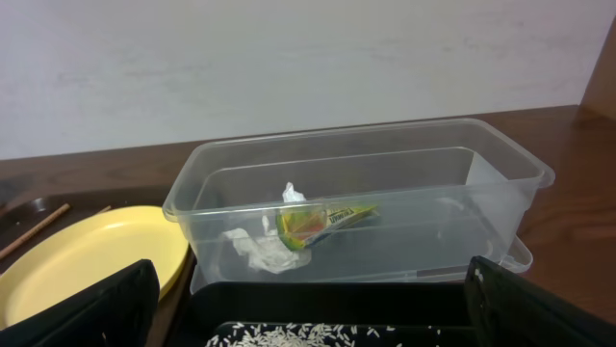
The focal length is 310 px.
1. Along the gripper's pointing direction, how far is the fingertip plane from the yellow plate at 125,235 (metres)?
0.241 m
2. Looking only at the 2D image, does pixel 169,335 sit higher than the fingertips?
No
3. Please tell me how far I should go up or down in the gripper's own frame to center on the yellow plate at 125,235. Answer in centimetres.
Down by 15.8 cm
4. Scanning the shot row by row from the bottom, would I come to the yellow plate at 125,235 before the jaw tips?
No
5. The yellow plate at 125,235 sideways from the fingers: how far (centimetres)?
Left by 22.3 cm
